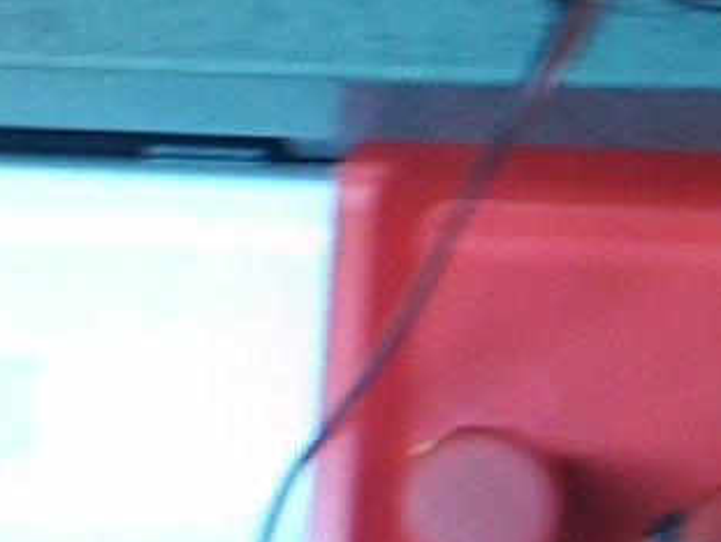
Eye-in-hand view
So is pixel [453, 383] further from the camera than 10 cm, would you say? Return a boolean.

true

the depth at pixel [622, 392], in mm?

around 338 mm

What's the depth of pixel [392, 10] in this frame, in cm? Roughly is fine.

around 28 cm

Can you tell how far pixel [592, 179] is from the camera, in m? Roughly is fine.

around 0.34 m

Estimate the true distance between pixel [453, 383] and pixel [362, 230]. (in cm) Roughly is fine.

around 5 cm

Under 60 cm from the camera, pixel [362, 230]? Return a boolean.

true

